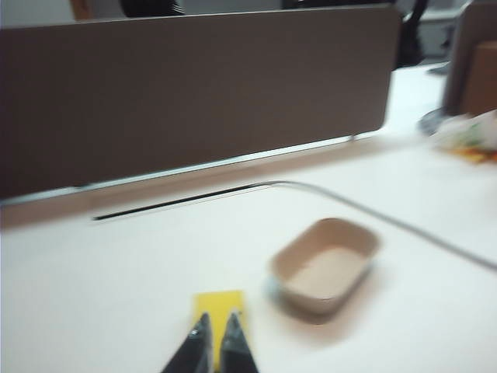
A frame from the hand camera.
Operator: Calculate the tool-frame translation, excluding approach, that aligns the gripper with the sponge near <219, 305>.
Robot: 4.0 cm to the left; 27.7 cm down
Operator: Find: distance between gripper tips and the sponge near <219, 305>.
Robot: 38.3 cm
